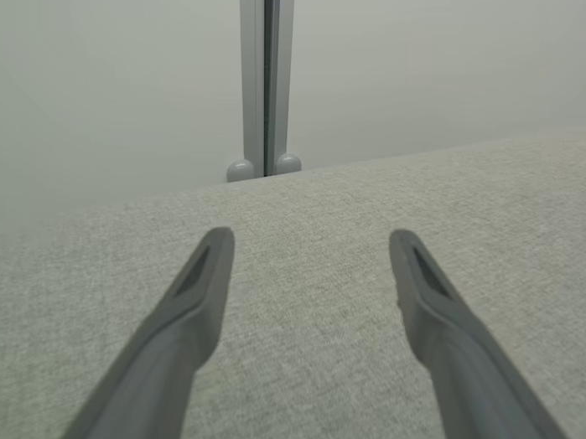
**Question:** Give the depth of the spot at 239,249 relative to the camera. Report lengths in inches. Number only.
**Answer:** 7.9

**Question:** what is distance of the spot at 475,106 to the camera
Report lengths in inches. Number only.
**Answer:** 26.3

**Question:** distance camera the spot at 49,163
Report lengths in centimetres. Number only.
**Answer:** 47.5

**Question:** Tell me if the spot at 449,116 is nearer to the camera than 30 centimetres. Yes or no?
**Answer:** no

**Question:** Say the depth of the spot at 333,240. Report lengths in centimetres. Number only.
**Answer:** 20.5

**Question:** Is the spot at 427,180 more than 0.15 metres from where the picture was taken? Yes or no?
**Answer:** yes

